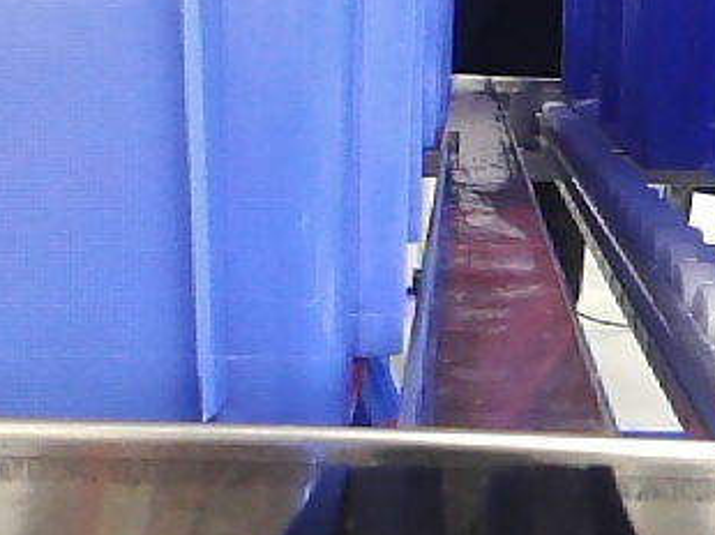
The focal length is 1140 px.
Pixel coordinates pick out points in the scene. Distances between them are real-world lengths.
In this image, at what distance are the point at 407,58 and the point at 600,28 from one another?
55.3 centimetres

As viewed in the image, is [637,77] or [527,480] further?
[637,77]

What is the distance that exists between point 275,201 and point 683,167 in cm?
47.9

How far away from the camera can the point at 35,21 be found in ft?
0.672

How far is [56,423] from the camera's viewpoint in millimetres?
224

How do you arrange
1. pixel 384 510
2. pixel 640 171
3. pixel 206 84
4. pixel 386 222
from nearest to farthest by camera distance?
pixel 384 510 < pixel 206 84 < pixel 386 222 < pixel 640 171

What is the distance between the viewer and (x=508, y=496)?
9.8 cm

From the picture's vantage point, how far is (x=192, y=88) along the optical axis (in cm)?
20.7

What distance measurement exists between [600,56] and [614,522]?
74.9cm

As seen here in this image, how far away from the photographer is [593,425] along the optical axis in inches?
9.93

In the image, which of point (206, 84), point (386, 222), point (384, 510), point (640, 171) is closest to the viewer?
point (384, 510)

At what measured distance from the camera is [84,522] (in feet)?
0.783

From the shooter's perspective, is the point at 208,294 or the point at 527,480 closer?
the point at 527,480

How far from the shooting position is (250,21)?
231 mm

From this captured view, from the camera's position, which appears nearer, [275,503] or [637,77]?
[275,503]

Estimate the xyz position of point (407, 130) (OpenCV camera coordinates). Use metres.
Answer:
(0.013, -0.036, 0.294)

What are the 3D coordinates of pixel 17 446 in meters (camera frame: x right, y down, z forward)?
(-0.070, 0.037, 0.243)

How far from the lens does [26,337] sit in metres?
0.221

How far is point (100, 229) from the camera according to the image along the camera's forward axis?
0.707 ft

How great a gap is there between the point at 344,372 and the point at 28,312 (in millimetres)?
66

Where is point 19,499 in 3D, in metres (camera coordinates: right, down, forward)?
(-0.069, 0.047, 0.241)

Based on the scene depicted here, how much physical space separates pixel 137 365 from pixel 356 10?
0.276 ft

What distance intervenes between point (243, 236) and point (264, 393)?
0.031 metres
